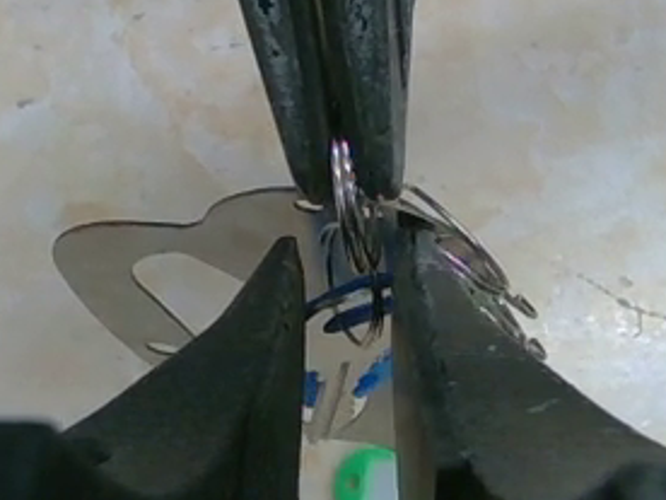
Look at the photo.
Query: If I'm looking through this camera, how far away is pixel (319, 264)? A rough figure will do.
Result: 15 cm.
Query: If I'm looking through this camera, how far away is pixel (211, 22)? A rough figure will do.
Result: 41 cm.
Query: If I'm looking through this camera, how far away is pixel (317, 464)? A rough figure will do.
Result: 34 cm.
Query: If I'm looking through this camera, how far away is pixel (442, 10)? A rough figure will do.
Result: 40 cm.
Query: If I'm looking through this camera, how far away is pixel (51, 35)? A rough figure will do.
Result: 41 cm.
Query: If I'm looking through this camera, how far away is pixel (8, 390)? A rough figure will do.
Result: 35 cm.
